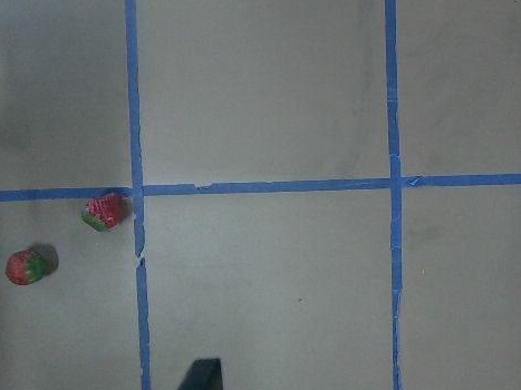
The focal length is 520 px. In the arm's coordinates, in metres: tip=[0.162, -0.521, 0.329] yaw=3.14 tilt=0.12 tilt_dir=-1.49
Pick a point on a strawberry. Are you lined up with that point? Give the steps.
Strawberry: at (102, 214)
Going straight down, the gripper lands at: (358, 247)
Error right in the image ≈ -0.228 m
Error up in the image ≈ 0.039 m
Image right, in the arm's axes = (cos(yaw), sin(yaw)) = (cos(3.14), sin(3.14)) = (-1.000, 0.002)
Image up, in the arm's axes = (-sin(yaw), cos(yaw)) = (-0.002, -1.000)
Move = error right * image right + error up * image up = -0.228 * (-1.000, 0.002) + 0.039 * (-0.002, -1.000) = (0.228, -0.039) m
Goal = tip + move = (0.162, -0.521) + (0.228, -0.039) = (0.390, -0.560) m
Distance to move = sqrt(0.228^2 + (-0.039)^2) = 0.231 m
Lined up (within 0.02 m)? 0.231 >= 0.02, so no
